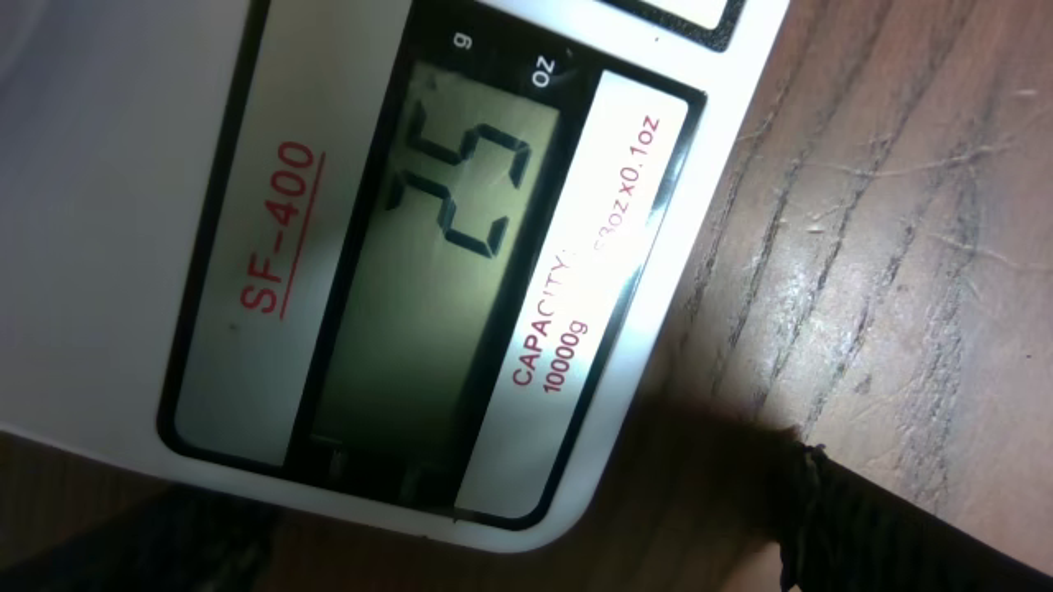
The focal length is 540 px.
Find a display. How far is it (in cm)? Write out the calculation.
Pixel: (473, 132)
Endpoints: (386, 453), (492, 88)
Apparent size = √((492 − 386)² + (453 − 88)²) = 380 px
Actual size ≈ 5.3 cm
Depth = focal length × actual size ÷ apparent size = 540 × 5.3 ÷ 380 = 7.5 cm
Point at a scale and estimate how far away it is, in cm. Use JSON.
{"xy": [356, 203], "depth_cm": 7.0}
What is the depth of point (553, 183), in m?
0.072
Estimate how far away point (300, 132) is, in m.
0.067
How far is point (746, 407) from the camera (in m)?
0.093
